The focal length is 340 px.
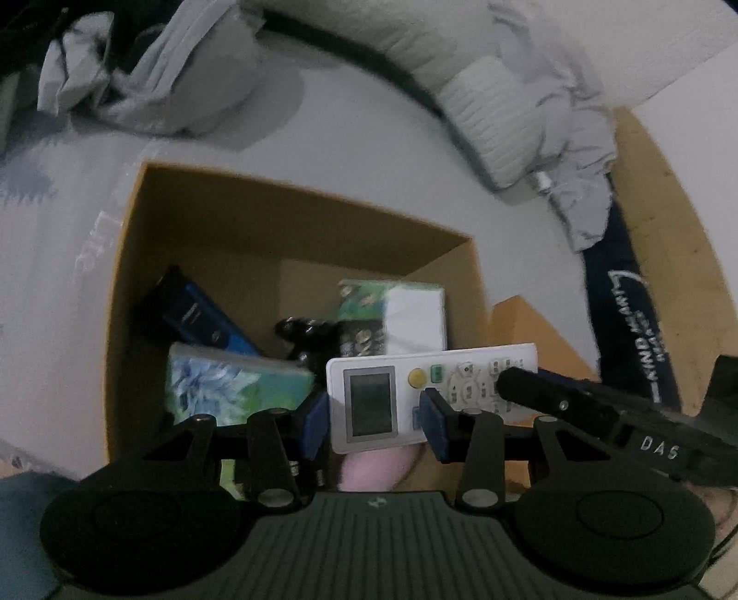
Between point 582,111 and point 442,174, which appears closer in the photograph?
point 442,174

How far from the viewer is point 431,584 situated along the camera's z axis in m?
0.039

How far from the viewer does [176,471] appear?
0.062 m

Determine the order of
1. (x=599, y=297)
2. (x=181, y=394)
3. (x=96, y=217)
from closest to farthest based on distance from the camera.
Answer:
1. (x=181, y=394)
2. (x=96, y=217)
3. (x=599, y=297)

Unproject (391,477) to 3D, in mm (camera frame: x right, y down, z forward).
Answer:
(11, 153, 304)

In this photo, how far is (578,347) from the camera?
656mm

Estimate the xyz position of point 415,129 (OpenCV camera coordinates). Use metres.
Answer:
(0.064, -0.341, 0.561)

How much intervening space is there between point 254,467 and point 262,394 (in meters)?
0.134

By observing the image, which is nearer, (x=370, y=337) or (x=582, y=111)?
(x=370, y=337)

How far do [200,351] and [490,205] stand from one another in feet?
1.908

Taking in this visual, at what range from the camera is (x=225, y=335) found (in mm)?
239

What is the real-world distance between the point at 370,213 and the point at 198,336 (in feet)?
0.530

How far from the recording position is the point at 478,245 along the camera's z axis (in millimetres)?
542

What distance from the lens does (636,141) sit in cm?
98.6

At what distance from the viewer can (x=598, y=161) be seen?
87.6 centimetres

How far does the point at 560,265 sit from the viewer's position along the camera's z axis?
731mm

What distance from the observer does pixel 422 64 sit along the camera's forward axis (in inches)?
19.84

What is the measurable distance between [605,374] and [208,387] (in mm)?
786

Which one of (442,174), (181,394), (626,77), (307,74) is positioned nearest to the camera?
(181,394)

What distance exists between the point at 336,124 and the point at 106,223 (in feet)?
1.141

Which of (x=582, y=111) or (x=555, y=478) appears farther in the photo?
(x=582, y=111)

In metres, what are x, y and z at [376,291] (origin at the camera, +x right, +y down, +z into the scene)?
(-0.003, -0.022, 0.309)

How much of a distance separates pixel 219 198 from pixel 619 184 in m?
1.414
